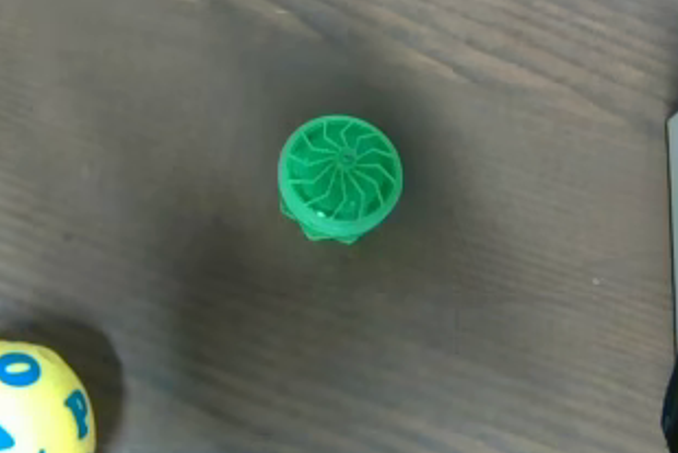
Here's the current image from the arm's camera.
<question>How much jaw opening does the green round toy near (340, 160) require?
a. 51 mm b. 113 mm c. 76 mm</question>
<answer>a</answer>
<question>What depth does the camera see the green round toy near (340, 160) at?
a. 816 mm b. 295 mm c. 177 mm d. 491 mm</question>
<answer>b</answer>
